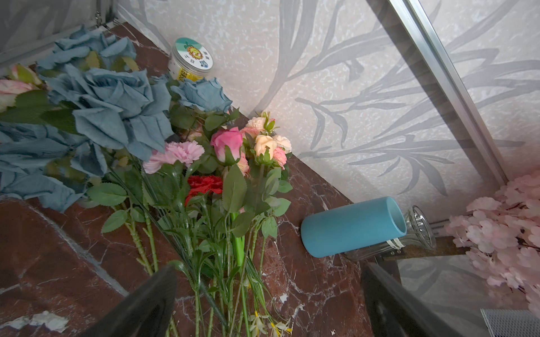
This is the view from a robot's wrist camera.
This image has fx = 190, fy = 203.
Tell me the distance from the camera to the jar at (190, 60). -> 374 millimeters
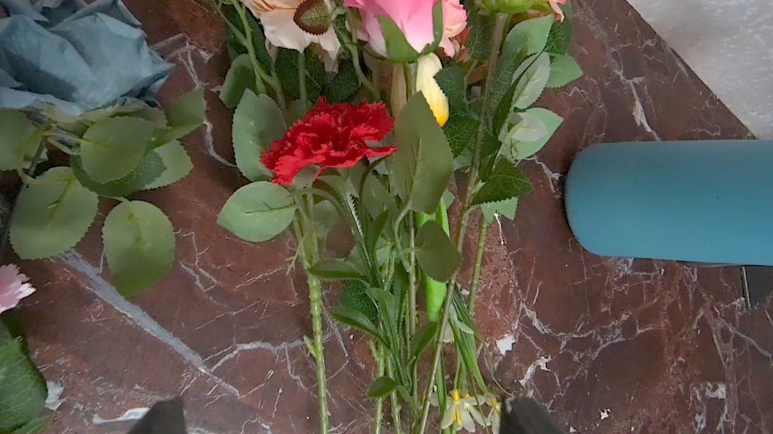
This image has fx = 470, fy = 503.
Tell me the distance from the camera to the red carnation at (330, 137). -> 232 millimeters
